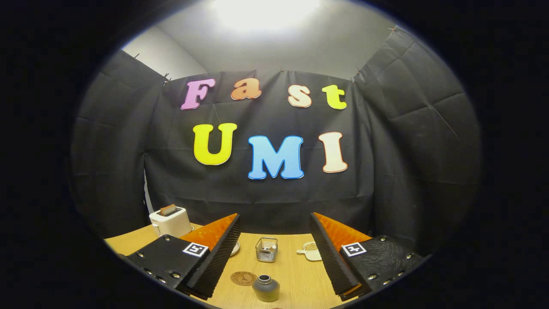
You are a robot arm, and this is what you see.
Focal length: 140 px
Please report the distance between the lens and the spot at pixel (168,219). In millimetres, please.
408
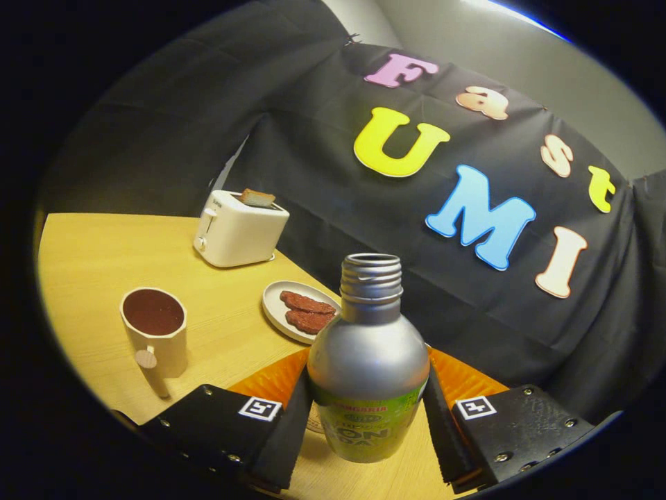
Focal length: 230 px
Please report the distance between the lens and the spot at pixel (281,338). In millimetres, please.
345
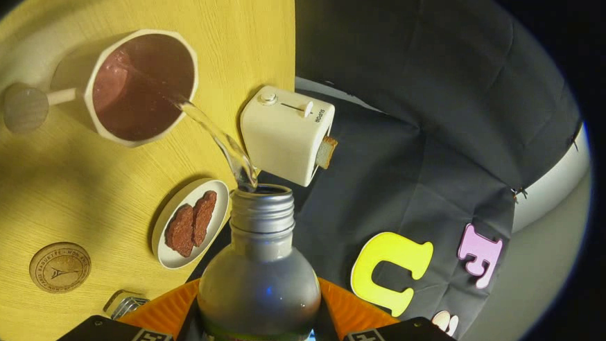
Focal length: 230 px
Please report the distance between the lens and the spot at pixel (285,84). In millimetres, please.
542
